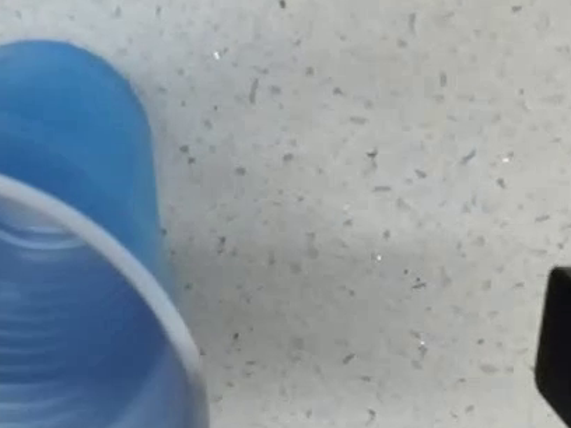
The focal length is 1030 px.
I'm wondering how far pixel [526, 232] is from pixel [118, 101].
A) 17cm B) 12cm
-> B) 12cm
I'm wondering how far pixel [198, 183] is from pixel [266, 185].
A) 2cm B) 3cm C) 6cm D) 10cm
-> A) 2cm
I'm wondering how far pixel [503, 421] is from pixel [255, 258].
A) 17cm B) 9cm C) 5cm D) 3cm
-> B) 9cm
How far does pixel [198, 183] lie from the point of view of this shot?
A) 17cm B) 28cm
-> B) 28cm
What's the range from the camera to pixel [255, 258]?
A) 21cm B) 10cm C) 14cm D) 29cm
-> D) 29cm
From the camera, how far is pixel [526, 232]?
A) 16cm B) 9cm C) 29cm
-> C) 29cm
